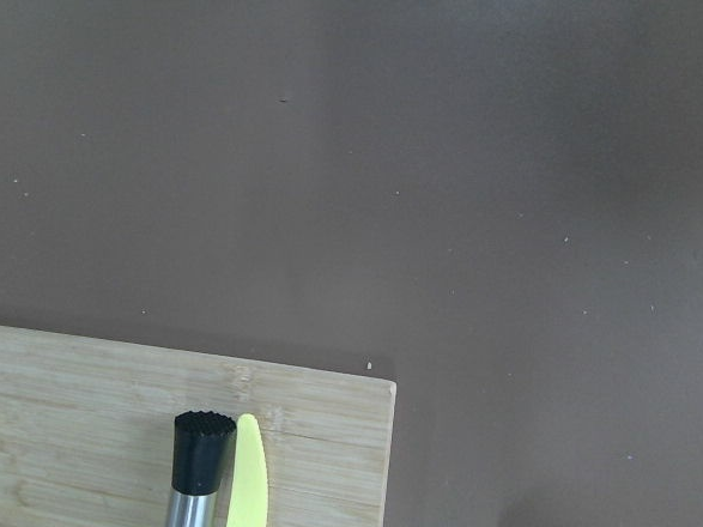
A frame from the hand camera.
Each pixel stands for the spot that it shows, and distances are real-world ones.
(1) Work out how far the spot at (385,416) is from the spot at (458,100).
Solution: 17.7cm
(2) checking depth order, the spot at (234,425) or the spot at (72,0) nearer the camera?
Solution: the spot at (234,425)
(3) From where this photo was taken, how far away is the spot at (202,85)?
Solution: 33.1cm
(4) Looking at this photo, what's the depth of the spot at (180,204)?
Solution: 33.4cm
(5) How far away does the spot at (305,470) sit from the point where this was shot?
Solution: 30.3cm
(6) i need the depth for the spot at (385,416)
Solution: 29.8cm
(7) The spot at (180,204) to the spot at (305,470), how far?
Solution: 17.1cm
